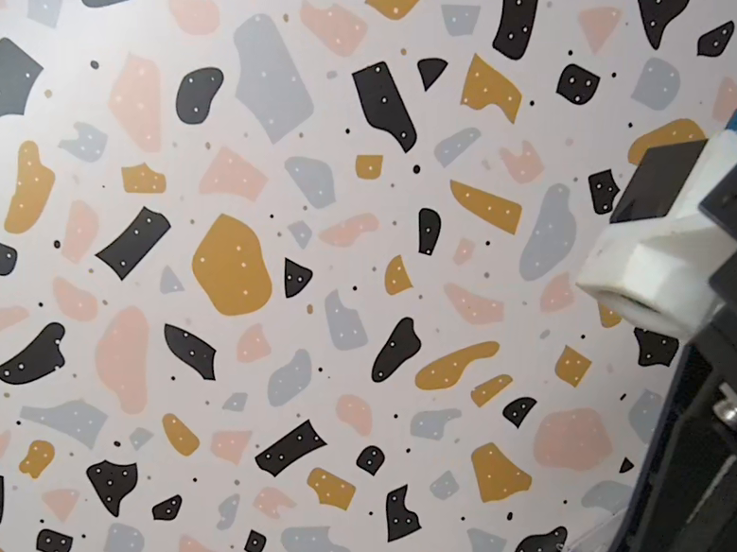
how far away is pixel [394, 355] from the camera in this shot
Answer in cm. Format: JSON
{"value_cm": 48.6}
how far away is pixel [268, 97] from the camera in this shot
Answer in cm. Format: JSON
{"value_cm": 45.6}
how far away is pixel [151, 337] from the camera in this shot
Answer in cm. Format: JSON
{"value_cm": 45.5}
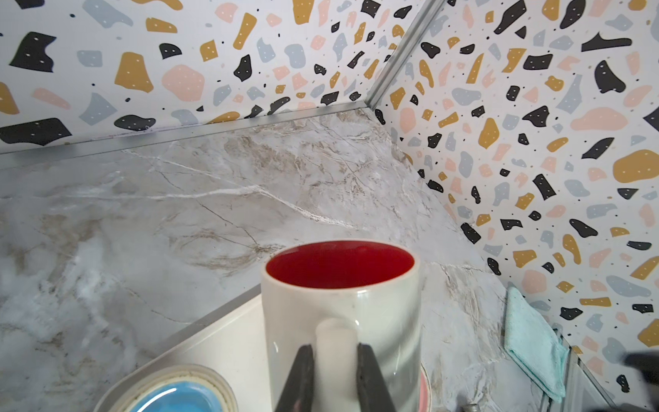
how far away is pixel [159, 45] from the camera in this shot
Answer in cm. Format: JSON
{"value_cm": 33.0}
how far away is pixel [511, 193] from the camera in this shot
Answer in cm. Format: JSON
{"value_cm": 59.8}
how far away is pixel [195, 150] from the camera in this shot
Answer in cm. Format: JSON
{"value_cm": 40.7}
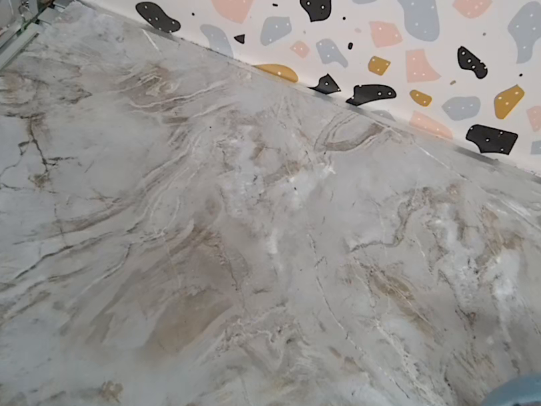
how far away is pixel [213, 375] from the camera in this shot
Answer in cm. Format: JSON
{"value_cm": 29.2}
how far away is pixel [99, 301] from the camera in this shot
Answer in cm. Format: JSON
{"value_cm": 30.1}
how far away is pixel [22, 56] from the camera in this shot
Answer in cm. Format: JSON
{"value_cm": 40.2}
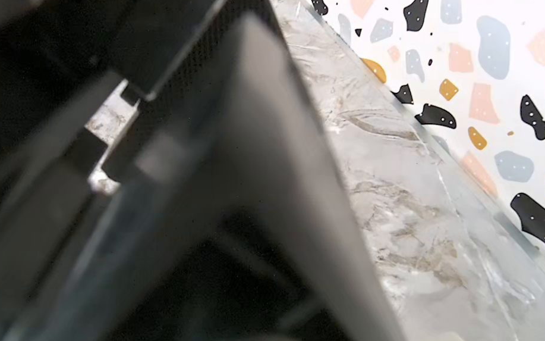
how far away is pixel [440, 67] from the camera in this shot
Answer in cm. Format: JSON
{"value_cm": 50.6}
how far away is pixel [444, 106] from the camera in this shot
Answer in cm. Format: JSON
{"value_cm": 51.3}
how far away is pixel [481, 304] from the camera in this shot
Answer in cm. Format: JSON
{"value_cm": 39.0}
